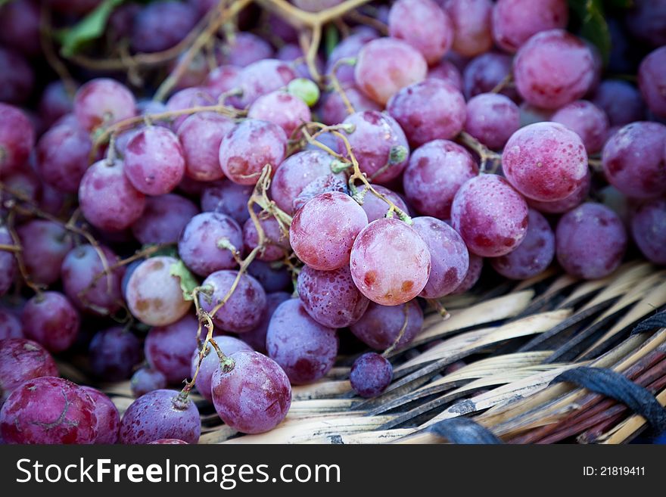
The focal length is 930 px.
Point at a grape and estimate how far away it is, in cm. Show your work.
Position in the image: (545, 162)
Edge pixels: (502, 156), (586, 166)
Span in the image = √((586 - 502)² + (166 - 156)²) = 85 px
Actual span ≈ 2.2 cm
Distance from the camera = focal length × actual span / span in the image = 930 × 2.2 / 85 = 24.1 cm
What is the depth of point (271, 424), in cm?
23.3
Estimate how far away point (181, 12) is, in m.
0.341
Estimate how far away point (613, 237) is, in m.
0.271
